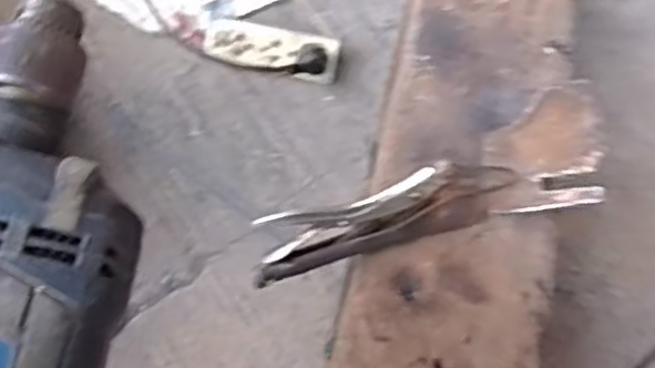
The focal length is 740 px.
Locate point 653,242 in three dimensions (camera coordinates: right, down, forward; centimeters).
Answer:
(34.5, 6.2, 78.7)

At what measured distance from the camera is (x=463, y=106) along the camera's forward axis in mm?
643

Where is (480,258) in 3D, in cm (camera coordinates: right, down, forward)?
(12.2, 6.0, 59.0)

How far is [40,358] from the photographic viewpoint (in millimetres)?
248

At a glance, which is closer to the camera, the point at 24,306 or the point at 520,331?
the point at 24,306

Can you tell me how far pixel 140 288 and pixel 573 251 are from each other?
0.45 metres

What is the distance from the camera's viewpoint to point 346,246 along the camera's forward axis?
570 millimetres

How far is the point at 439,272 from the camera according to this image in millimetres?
580

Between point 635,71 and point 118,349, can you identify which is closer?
point 118,349

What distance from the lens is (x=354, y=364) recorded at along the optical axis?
56.9cm

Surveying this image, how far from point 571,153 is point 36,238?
17.12 inches

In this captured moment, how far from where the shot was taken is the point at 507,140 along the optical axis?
0.61 m

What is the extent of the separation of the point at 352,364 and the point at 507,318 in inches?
4.89

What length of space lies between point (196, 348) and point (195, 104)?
0.880ft

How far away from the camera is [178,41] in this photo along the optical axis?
0.82 m

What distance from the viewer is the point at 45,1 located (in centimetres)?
32.3

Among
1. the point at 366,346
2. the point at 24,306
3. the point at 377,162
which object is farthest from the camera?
the point at 377,162

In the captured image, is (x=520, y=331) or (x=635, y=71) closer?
(x=520, y=331)

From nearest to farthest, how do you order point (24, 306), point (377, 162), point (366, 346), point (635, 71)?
point (24, 306) < point (366, 346) < point (377, 162) < point (635, 71)

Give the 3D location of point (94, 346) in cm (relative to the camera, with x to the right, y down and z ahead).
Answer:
(-8.5, 5.9, 27.1)

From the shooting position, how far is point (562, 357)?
73.1 centimetres

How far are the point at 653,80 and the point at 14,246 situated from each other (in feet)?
2.59
